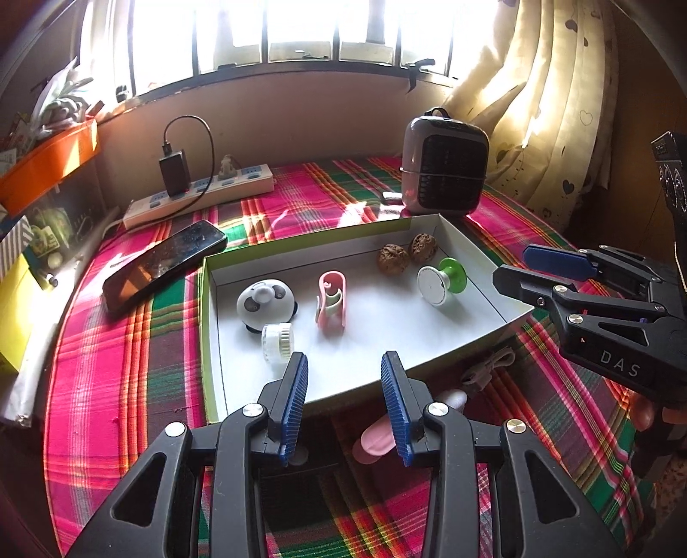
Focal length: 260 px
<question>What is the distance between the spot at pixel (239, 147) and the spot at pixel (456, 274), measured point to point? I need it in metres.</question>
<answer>Roughly 0.470 metres.</answer>
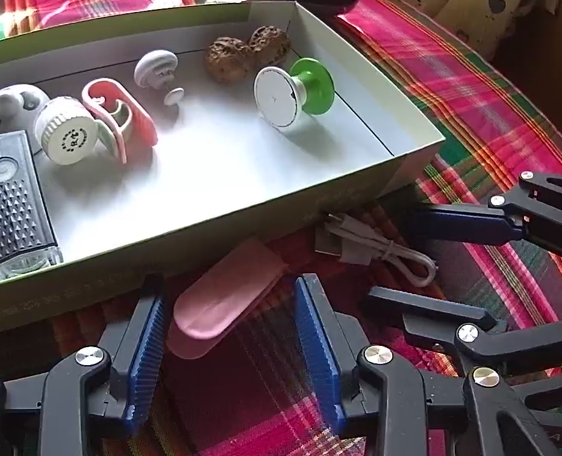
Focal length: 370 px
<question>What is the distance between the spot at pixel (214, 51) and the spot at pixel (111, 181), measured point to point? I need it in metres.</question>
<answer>Roughly 0.099 metres.</answer>
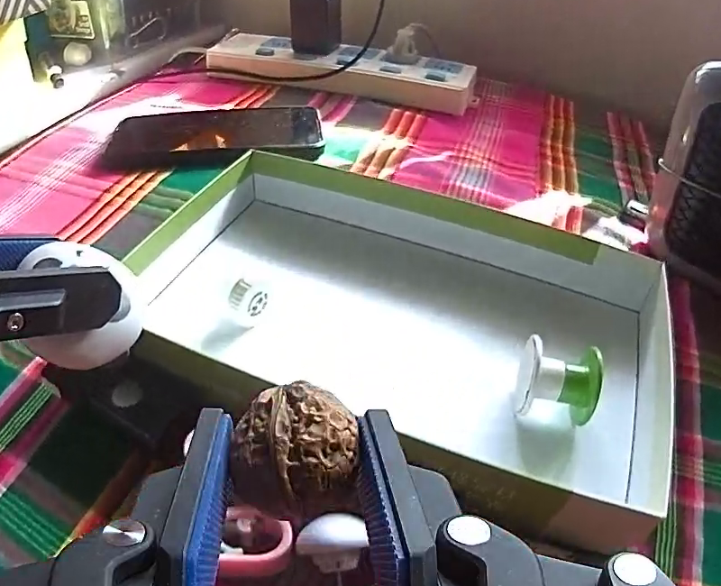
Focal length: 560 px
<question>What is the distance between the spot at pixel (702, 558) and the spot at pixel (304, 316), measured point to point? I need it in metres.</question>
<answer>Roughly 0.214 metres.</answer>
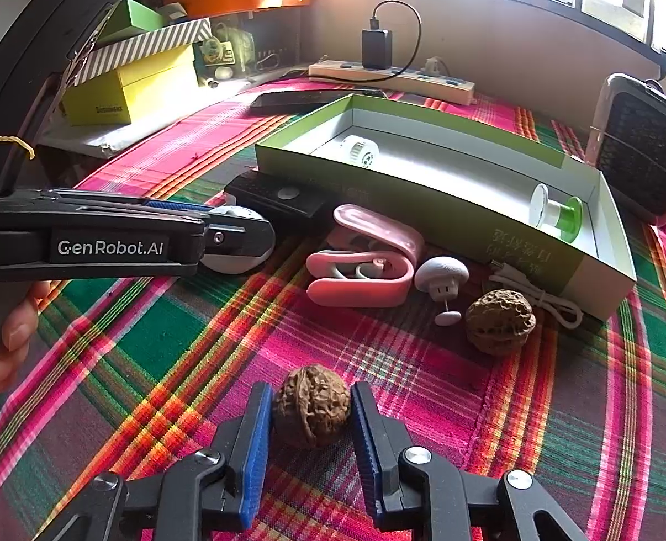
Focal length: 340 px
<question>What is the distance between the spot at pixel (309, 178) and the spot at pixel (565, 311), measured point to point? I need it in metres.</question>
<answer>Roughly 0.165 metres.</answer>
